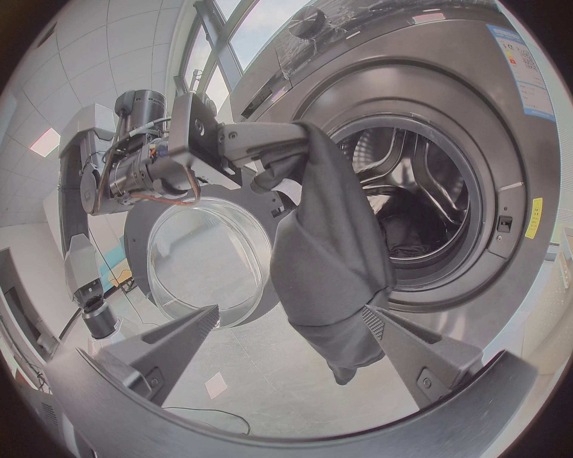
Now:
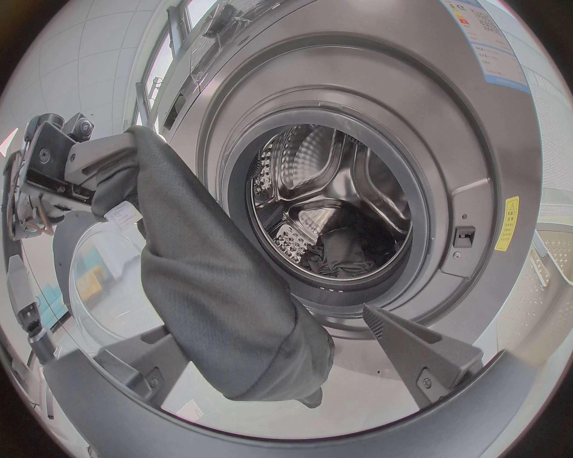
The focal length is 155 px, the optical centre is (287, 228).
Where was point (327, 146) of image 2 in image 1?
[387, 137]
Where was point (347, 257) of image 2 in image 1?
[405, 240]
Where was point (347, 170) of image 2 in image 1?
[407, 160]
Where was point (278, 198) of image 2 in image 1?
hidden
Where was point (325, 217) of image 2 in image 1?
[379, 203]
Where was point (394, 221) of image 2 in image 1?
[446, 211]
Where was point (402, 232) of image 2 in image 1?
[453, 222]
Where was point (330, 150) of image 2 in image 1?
[391, 143]
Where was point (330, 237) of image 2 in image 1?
[390, 222]
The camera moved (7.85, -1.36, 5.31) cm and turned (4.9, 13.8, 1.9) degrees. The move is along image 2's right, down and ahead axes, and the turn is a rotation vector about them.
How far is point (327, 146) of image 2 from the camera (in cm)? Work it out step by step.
In image 1: (387, 137)
Lens distortion: too large to triangulate
Depth by eye: about 40.3 cm
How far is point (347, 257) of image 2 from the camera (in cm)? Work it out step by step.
In image 1: (405, 240)
Lens distortion: too large to triangulate
Depth by eye: about 36.6 cm
